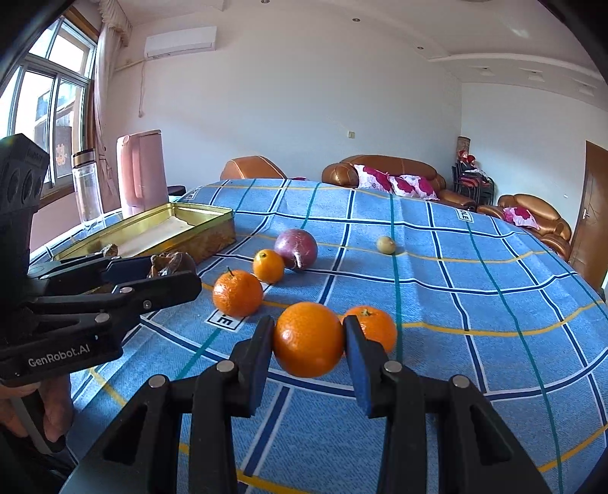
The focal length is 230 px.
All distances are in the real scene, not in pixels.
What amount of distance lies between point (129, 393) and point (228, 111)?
2.67 metres

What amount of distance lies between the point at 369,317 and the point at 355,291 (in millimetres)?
92

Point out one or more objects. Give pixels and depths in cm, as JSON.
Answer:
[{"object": "blue checked cloth", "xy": [456, 304], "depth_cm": 22.5}]

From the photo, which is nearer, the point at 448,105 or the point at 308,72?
the point at 308,72

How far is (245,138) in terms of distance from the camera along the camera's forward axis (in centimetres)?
225.7

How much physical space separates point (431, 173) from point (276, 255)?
3.57m

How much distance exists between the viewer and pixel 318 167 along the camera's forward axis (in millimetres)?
2713

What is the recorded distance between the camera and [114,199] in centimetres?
166.5

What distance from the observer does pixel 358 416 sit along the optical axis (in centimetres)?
12.4

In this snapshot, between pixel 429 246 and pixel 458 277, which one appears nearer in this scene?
pixel 458 277

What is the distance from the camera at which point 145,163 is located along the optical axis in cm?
41.1

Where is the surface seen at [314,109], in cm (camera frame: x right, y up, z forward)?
(9.0, 180.8, 235.4)

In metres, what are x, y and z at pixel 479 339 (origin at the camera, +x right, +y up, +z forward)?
(0.171, -0.077, 0.174)

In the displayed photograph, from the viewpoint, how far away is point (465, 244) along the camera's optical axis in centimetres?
33.4

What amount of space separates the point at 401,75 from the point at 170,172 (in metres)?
3.42

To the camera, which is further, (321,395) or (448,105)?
(448,105)

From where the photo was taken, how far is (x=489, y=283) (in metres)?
0.25

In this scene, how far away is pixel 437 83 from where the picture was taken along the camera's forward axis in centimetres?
264.8
